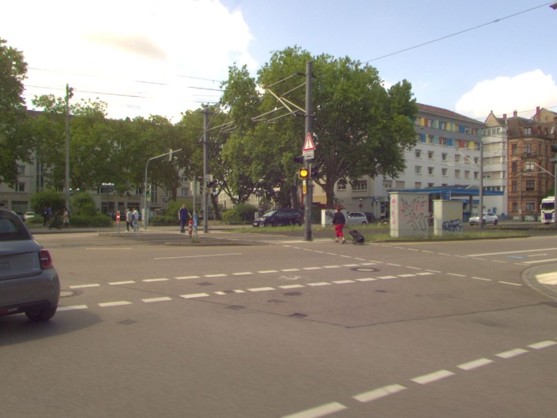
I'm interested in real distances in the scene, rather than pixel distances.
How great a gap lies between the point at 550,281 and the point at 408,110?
147 ft

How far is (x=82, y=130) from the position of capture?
64416 mm

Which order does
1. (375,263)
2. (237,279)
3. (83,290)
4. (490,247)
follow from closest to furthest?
1. (83,290)
2. (237,279)
3. (375,263)
4. (490,247)

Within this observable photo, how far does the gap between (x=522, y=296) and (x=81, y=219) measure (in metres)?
36.4

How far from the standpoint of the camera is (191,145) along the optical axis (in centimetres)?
7009

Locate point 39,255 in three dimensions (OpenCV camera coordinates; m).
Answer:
(-2.91, 0.54, 5.47)

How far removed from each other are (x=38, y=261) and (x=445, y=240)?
19.3m

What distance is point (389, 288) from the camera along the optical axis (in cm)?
908

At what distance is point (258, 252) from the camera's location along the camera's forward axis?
15154mm

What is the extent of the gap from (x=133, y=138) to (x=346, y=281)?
71.8 m

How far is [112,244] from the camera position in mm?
17376

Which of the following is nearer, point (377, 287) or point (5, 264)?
point (5, 264)

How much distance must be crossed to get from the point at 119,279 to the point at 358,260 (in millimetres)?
7262

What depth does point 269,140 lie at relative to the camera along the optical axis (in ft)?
168

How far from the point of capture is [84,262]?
11.9 metres

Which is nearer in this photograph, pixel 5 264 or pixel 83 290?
pixel 5 264

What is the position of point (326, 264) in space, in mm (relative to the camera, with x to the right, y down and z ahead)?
(1354, 1501, 12665)

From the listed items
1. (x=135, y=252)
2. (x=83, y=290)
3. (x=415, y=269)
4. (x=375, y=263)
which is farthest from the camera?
(x=135, y=252)

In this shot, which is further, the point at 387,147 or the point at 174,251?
the point at 387,147

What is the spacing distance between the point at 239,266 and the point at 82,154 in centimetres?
5624

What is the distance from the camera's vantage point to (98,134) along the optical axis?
207 feet

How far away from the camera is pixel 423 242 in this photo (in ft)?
67.6

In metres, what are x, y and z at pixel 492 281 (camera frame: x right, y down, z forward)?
(4.92, 1.60, 10.36)
